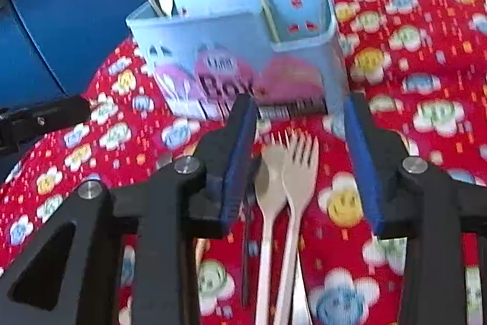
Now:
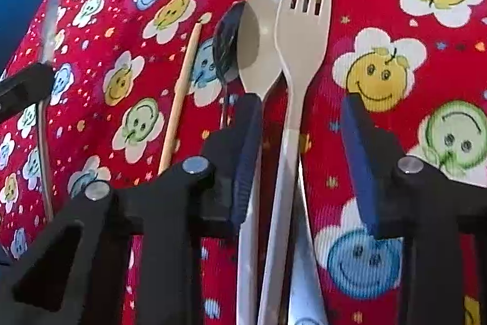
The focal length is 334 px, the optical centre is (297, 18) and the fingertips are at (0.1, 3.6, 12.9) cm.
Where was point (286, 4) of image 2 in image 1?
[289, 159]
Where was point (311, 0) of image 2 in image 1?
[305, 156]
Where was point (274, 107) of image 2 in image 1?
[280, 225]
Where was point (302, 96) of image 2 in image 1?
[299, 215]
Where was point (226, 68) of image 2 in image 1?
[247, 197]
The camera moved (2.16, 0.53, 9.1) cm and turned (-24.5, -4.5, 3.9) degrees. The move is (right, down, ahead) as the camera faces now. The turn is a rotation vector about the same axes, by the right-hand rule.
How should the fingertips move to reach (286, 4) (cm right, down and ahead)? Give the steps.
Match in image 1: (289, 159)
Lens distortion: small
With the camera's turn undone = (289, 159) rotated by (24.5, 4.5, -3.9) degrees = (319, 8)
Shift in x = 319 − 286 = 33 px
Pixels from centre = 319 − 297 = 22 px
Depth = (focal length × move right − pixels from centre × move ahead) / shift = (334 × 2.16 − 22 × 9.1) / 33 = (721.44 − 200.2) / 33 = 521.24 / 33 = 15.8 cm
Right of the camera = (x − centre x) × depth / focal length = (286 − 297) × 15.8 / 334 = -0.5 cm
Down from the camera = (y − centre y) × depth / focal length = (4 − 18) × 15.8 / 334 = -0.7 cm
From the fingertips = (right, down, depth) − fingertips = (-0.5, -0.7, 15.8) − (0.1, 3.6, 12.9) = (-0.6, -4.3, 2.9) cm
Between the fingers? no
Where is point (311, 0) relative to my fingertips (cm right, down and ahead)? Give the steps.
Match in image 1: (305, 156)
Lens distortion: small
With the camera's turn undone = (305, 156) rotated by (24.5, 4.5, -3.9) degrees = (334, 5)
Shift in x = 334 − 311 = 23 px
Pixels from centre = 334 − 297 = 37 px
Depth = (focal length × move right − pixels from centre × move ahead) / shift = (334 × 2.16 − 37 × 9.1) / 23 = (721.44 − 336.7) / 23 = 384.74 / 23 = 16.7 cm
Right of the camera = (x − centre x) × depth / focal length = (311 − 297) × 16.7 / 334 = 0.7 cm
Down from the camera = (y − centre y) × depth / focal length = (0 − 18) × 16.7 / 334 = -0.9 cm
From the fingertips = (right, down, depth) − fingertips = (0.7, -0.9, 16.7) − (0.1, 3.6, 12.9) = (0.6, -4.5, 3.8) cm
Between the fingers? no
